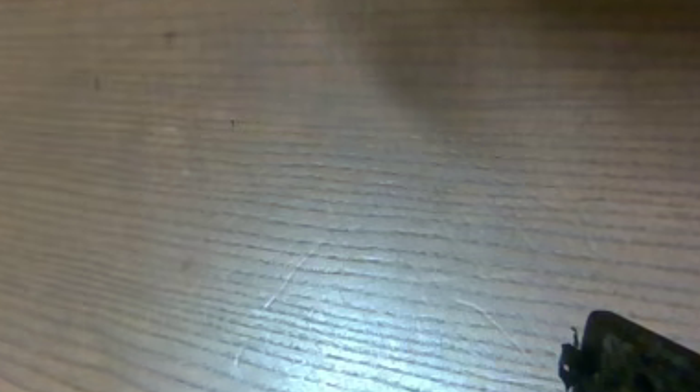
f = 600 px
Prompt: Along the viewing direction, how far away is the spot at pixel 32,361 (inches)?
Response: Maybe 9.7 in.

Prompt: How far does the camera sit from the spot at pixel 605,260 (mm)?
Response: That's 191 mm.

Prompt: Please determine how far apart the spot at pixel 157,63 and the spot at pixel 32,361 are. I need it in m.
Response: About 0.143 m, straight-line.

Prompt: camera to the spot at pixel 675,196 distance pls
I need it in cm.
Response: Its depth is about 18.5 cm.

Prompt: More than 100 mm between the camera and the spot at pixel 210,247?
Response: Yep.

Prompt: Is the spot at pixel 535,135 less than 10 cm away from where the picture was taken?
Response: Nope.

